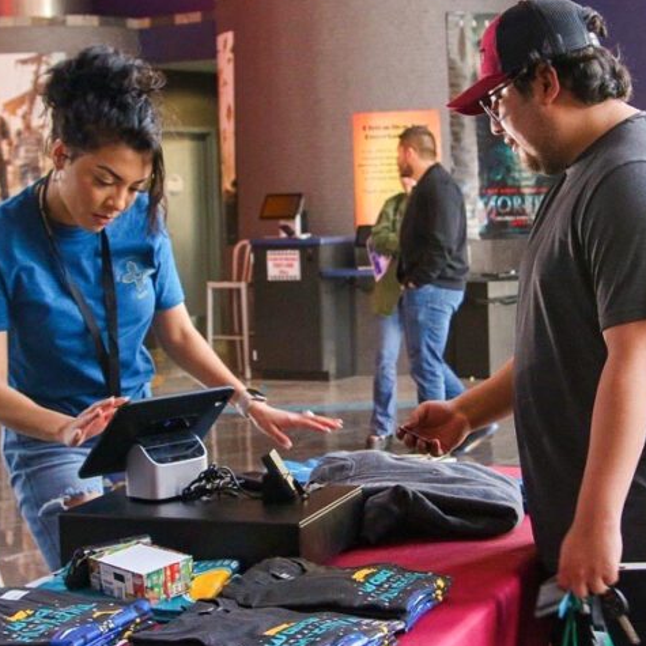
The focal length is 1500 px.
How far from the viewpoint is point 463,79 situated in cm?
1179

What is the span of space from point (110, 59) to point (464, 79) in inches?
366

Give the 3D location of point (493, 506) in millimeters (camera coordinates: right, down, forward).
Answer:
(297, 321, 2610)

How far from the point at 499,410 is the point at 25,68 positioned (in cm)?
1163

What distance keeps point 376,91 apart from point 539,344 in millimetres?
9646

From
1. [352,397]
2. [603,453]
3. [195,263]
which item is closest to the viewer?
[603,453]

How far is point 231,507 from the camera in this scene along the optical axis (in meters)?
2.46

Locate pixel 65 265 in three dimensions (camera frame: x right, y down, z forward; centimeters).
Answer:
(-50, -11, 290)

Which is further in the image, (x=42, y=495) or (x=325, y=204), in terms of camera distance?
(x=325, y=204)

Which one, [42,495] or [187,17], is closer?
[42,495]

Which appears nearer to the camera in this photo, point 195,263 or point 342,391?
point 342,391

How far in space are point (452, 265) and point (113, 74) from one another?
4.99m

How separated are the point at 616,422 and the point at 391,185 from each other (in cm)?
974

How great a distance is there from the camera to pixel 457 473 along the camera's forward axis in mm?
2773

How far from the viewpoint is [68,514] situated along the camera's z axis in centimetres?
248

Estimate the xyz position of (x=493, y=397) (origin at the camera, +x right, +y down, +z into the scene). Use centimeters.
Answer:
(31, 14, 274)

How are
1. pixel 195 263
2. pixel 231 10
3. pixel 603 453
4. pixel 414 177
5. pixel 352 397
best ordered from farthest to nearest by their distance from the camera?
pixel 195 263 → pixel 231 10 → pixel 352 397 → pixel 414 177 → pixel 603 453

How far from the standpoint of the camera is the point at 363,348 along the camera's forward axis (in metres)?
11.8

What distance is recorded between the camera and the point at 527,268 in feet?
7.90

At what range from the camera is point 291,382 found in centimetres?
1144

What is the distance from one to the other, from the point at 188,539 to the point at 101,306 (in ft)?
2.27

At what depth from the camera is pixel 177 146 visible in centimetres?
1533

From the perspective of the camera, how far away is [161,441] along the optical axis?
2.57 m
